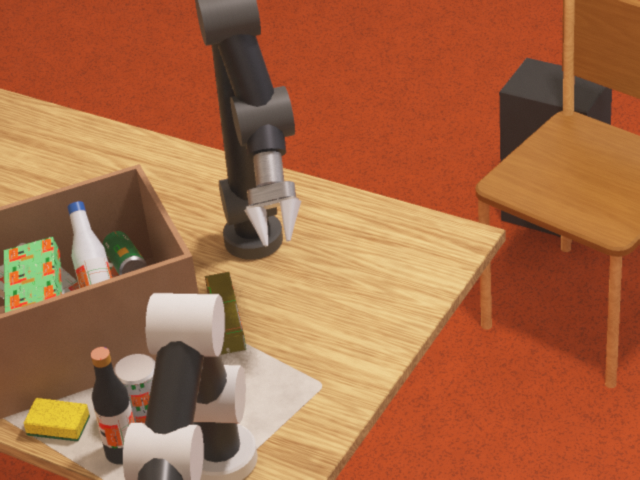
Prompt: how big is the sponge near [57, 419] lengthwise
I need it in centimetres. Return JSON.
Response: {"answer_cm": 10}

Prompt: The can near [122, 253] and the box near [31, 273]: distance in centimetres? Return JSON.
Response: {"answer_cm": 18}

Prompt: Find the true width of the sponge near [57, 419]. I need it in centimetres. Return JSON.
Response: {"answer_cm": 7}

